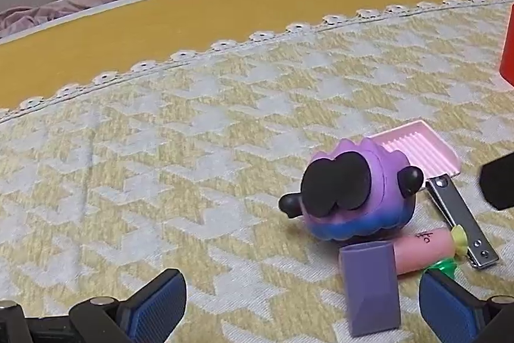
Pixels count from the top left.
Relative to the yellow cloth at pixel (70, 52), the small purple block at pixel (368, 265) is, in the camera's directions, 256 millimetres right, 153 millimetres down and 216 millimetres back.
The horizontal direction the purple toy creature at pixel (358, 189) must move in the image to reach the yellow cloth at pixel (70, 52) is left.
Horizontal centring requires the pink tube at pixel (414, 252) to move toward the left.
